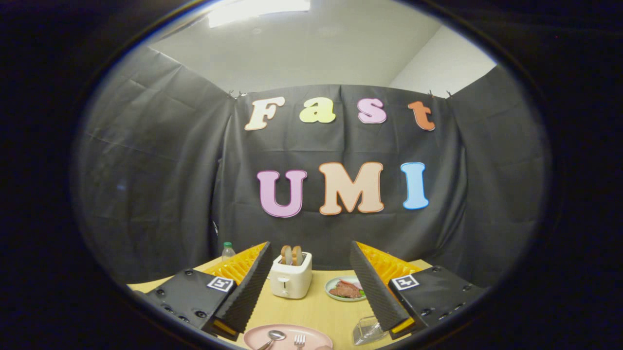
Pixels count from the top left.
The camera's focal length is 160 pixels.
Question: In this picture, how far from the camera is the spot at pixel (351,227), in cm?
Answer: 80.1

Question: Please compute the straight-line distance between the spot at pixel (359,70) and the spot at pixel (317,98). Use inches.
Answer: 52.6

